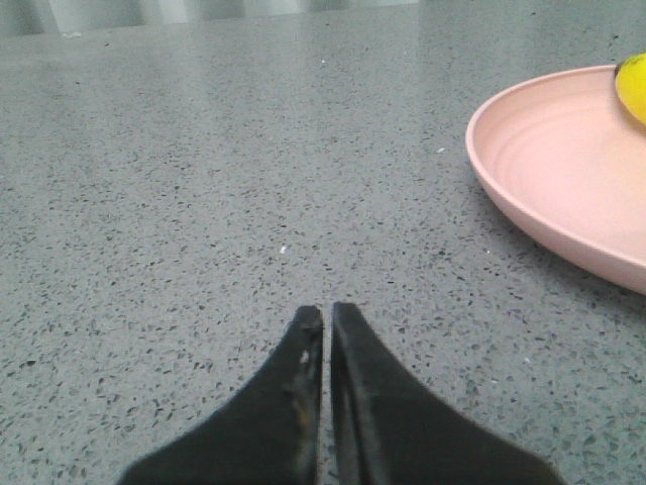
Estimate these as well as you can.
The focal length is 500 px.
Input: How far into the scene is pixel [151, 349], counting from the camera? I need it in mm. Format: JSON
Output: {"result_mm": 180}
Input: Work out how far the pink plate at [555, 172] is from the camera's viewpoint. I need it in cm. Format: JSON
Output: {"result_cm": 24.8}
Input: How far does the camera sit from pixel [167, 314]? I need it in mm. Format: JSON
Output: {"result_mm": 194}
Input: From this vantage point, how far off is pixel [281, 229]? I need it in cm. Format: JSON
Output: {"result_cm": 23.5}
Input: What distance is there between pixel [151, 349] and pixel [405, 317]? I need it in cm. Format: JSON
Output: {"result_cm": 9.2}
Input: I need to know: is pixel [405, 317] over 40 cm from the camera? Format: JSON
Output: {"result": false}
